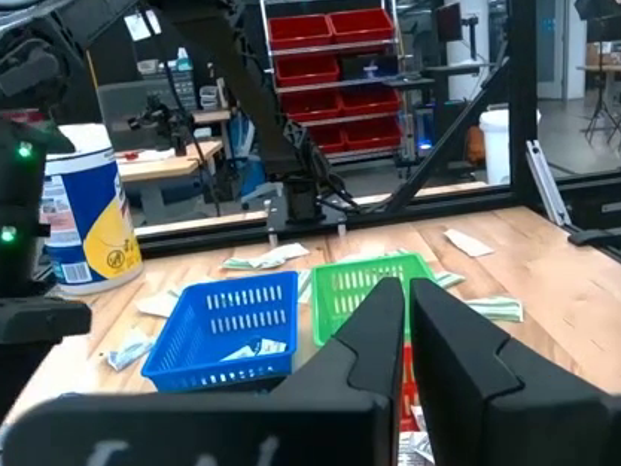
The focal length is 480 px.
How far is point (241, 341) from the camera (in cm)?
47.3
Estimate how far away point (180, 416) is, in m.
0.035
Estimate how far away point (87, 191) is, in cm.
58.7
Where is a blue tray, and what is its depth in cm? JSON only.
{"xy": [236, 311], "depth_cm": 48.4}
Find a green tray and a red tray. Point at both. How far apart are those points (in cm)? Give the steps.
Green tray: at (341, 280), depth ≈ 49.5 cm
Red tray: at (303, 30), depth ≈ 318.8 cm
Difference in the image plane ≈ 137.4 cm
Depth difference = 318.8 - 49.5 = 269.3 cm
Distance = √(difference in the image plane² + depth difference²) = √(137.4² + 269.3²) = 302.3 cm
